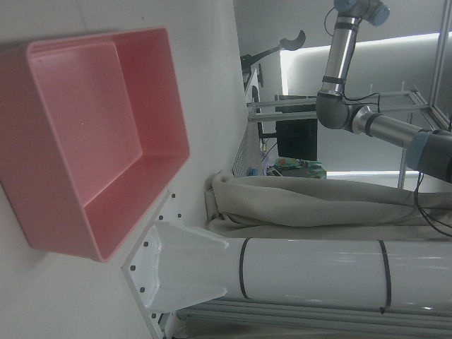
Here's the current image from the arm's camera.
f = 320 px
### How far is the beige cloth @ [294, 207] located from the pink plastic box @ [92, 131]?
The Euclidean distance from the beige cloth @ [294, 207] to the pink plastic box @ [92, 131] measures 65.5 centimeters.

